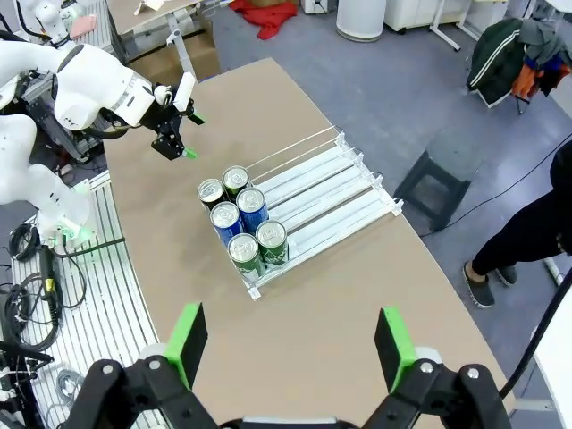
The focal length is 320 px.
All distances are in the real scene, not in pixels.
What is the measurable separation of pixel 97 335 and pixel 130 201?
0.380m

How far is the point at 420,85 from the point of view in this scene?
209.4 cm

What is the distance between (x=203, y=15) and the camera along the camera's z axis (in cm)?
189.5

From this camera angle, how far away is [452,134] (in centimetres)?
136.9

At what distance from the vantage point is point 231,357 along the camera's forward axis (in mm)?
587

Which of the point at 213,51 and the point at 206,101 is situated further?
the point at 213,51

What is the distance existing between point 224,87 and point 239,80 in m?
0.049

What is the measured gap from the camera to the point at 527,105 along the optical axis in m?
2.041

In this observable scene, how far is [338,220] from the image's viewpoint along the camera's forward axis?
692mm

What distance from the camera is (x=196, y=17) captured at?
6.453 ft

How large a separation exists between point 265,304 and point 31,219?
933 mm

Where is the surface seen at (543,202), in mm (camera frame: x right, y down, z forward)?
(910, -77, 868)

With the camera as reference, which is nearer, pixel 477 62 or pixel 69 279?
pixel 69 279

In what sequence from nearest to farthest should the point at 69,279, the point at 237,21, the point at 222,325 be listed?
the point at 222,325 < the point at 69,279 < the point at 237,21

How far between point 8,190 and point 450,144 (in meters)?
1.659

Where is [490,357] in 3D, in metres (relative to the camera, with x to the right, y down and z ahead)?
(0.438, 0.283, 0.547)

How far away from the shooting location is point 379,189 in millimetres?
719
